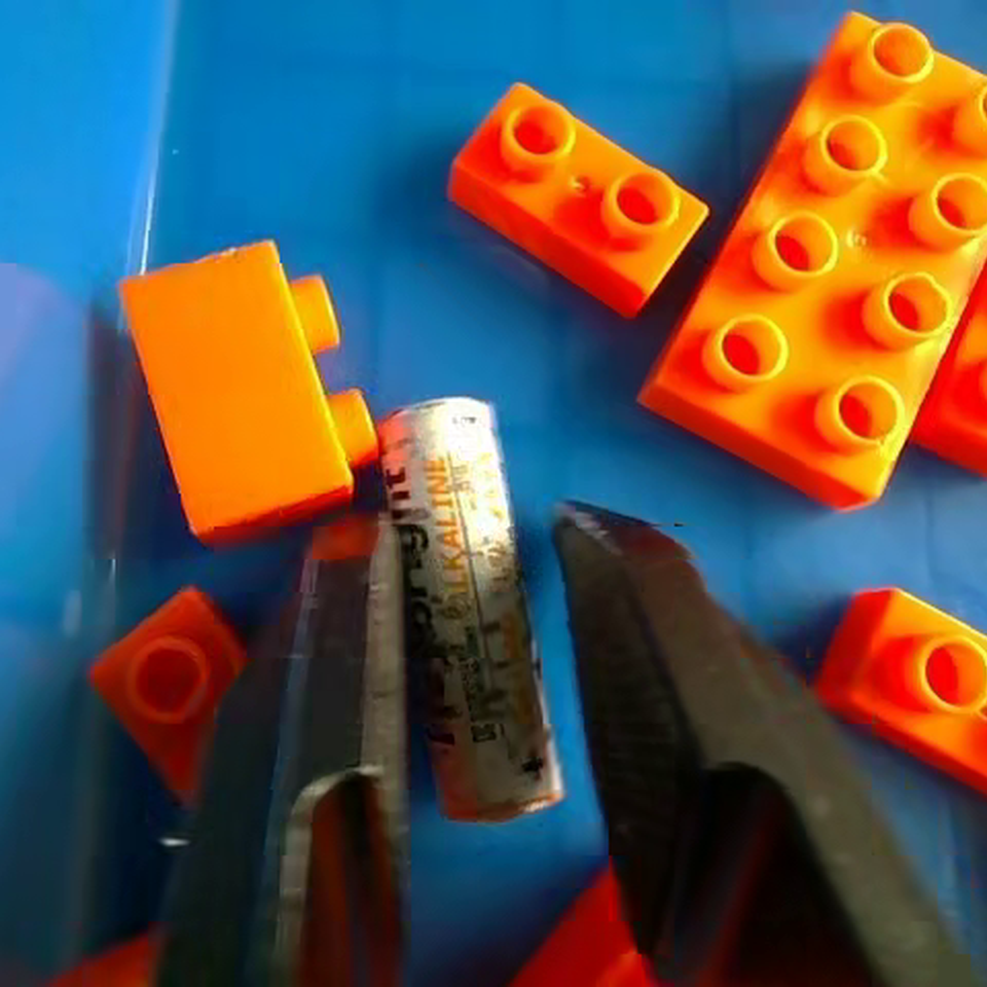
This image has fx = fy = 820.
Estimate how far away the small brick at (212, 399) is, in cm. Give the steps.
Actual size ≈ 1.9 cm
Edges: (156, 417), (315, 367)
Apparent size = √((315 - 156)² + (417 - 367)²) = 167 px
Distance from the camera = focal length · actual size / apparent size = 820 · 1.9 / 167 = 9.3 cm
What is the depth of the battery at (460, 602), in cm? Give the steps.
Actual size ≈ 4.9 cm
Edges: (423, 404), (502, 822)
Apparent size = √((502 - 423)² + (822 - 404)²) = 425 px
Distance from the camera = focal length · actual size / apparent size = 820 · 4.9 / 425 = 9.5 cm
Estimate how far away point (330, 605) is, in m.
0.07
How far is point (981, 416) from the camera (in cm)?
10.6
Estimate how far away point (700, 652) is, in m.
0.07
